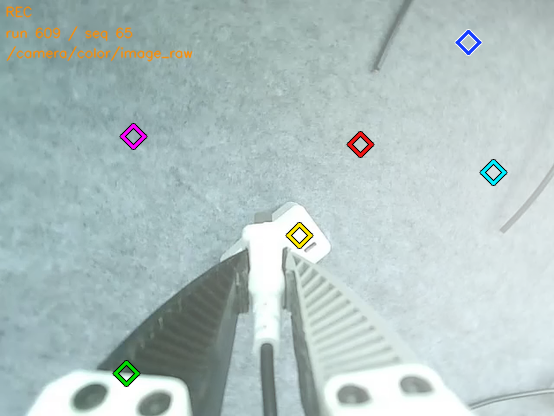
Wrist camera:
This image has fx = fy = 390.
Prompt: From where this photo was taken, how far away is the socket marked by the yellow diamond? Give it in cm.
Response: about 18.7 cm

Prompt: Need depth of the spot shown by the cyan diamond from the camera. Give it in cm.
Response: about 22.8 cm

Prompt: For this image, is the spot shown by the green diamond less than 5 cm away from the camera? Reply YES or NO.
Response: NO

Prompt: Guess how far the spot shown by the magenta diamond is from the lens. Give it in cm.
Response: about 18.3 cm

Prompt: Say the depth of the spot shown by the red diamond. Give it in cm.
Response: about 20.8 cm

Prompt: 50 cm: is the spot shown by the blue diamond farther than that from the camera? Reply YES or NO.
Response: NO

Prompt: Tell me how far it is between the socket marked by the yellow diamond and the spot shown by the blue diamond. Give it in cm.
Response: about 14.2 cm

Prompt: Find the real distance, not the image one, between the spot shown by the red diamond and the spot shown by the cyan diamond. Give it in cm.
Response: about 8.5 cm

